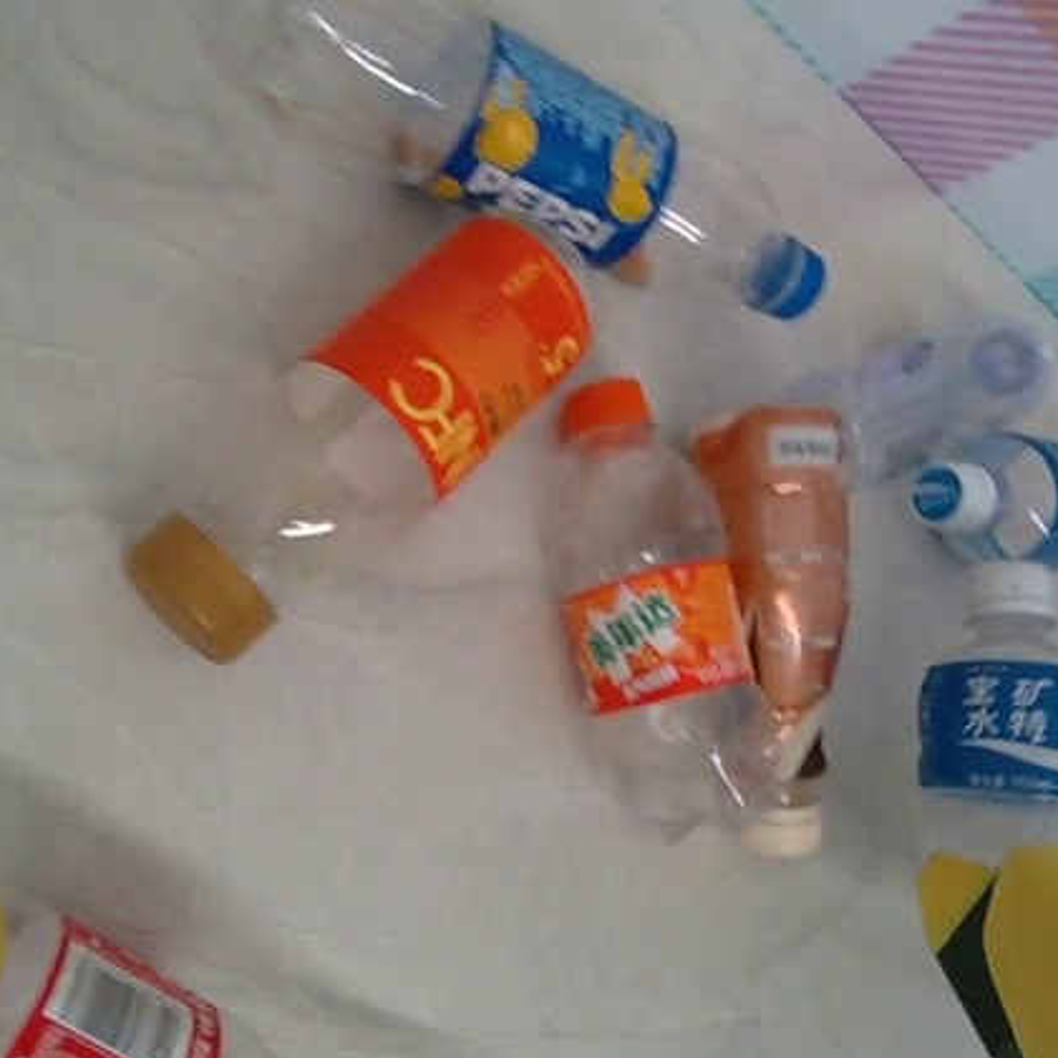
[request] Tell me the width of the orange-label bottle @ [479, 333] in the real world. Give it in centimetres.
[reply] 5.2 centimetres
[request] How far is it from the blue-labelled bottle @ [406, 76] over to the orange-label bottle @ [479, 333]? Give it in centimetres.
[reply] Looks like 8.4 centimetres.
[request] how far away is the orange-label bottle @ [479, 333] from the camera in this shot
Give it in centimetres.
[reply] 27.9 centimetres, roughly.
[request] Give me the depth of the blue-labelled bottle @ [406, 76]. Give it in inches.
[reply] About 11.6 inches from the camera.
